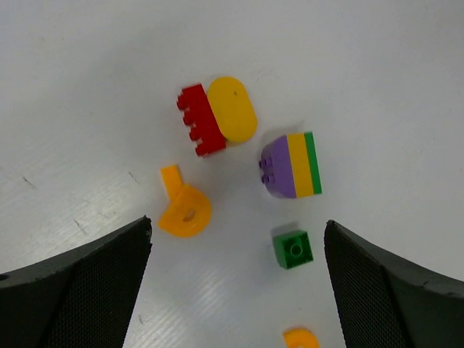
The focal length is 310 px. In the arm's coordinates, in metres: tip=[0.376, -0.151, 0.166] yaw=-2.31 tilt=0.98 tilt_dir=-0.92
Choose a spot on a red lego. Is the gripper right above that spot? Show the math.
Red lego: at (193, 103)
Going straight down, the gripper lands at: (203, 218)
Error right in the picture ≈ -0.014 m
Error up in the picture ≈ 0.105 m
Picture right, in the arm's axes = (cos(yaw), sin(yaw)) = (cos(-2.31), sin(-2.31)) = (-0.674, -0.739)
Picture up, in the arm's axes = (-sin(yaw), cos(yaw)) = (0.739, -0.674)
Move = error right × picture right + error up × picture up = -0.014 × (-0.674, -0.739) + 0.105 × (0.739, -0.674) = (0.087, -0.060) m
Goal = tip + move = (0.376, -0.151) + (0.087, -0.060) = (0.463, -0.211) m
Distance to move = √(0.087² + (-0.060)²) = 0.106 m
Lined up (within 0.02 m)? 0.106 ≥ 0.02, so no
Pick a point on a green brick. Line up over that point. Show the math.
Green brick: at (292, 246)
Going straight down, the gripper lands at: (203, 218)
Error right in the picture ≈ 0.089 m
Error up in the picture ≈ -0.027 m
Picture right, in the arm's axes = (cos(yaw), sin(yaw)) = (cos(-2.31), sin(-2.31)) = (-0.674, -0.739)
Picture up, in the arm's axes = (-sin(yaw), cos(yaw)) = (0.739, -0.674)
Move = error right × picture right + error up × picture up = 0.089 × (-0.674, -0.739) + (-0.027) × (0.739, -0.674) = (-0.080, -0.048) m
Goal = tip + move = (0.376, -0.151) + (-0.080, -0.048) = (0.296, -0.199) m
Distance to move = √((-0.080)² + (-0.048)²) = 0.093 m
Already lined up (within 0.02 m)? 0.093 ≥ 0.02, so no
